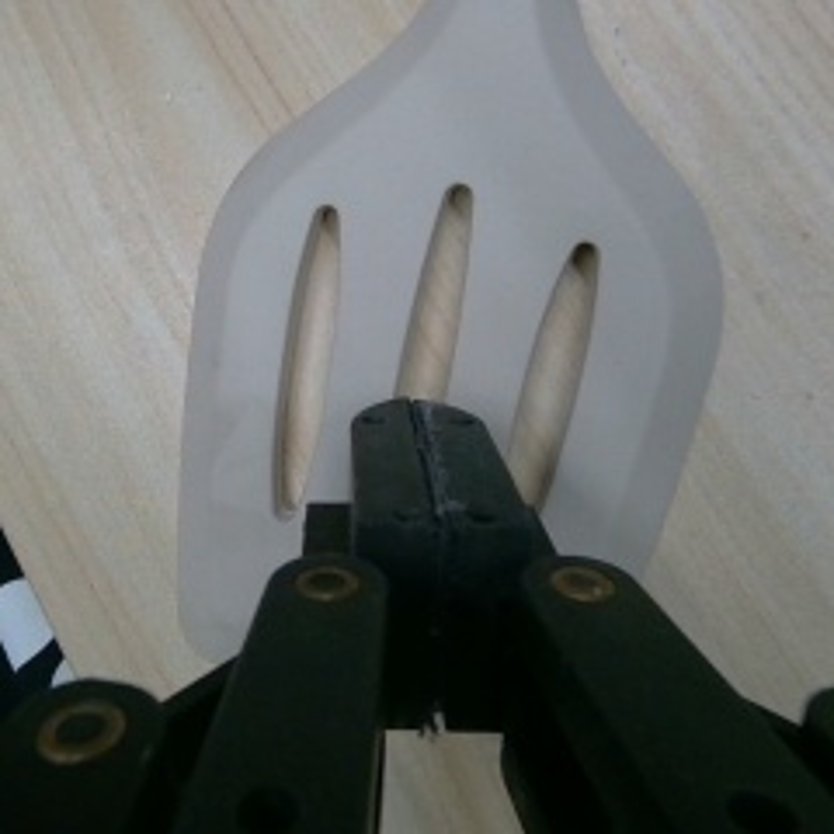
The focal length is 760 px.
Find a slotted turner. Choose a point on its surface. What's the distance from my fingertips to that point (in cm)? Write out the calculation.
Where the fingertips would meet: at (405, 460), depth ≈ 11.2 cm
Slotted turner: at (477, 130), depth ≈ 11.7 cm
Ahead = object depth - fingertip depth = 11.7 - 11.2 = 0.5 cm
Right of the fingertips ≈ 1.2 cm
Down from the fingertips ≈ -5.1 cm
Straight-line distance = √(ahead² + right² + down²) = √(0.5² + 1.2² + (-5.1)²) = 5.3 cm
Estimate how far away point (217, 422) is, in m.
0.12
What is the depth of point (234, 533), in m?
0.12
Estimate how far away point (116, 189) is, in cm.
12.8
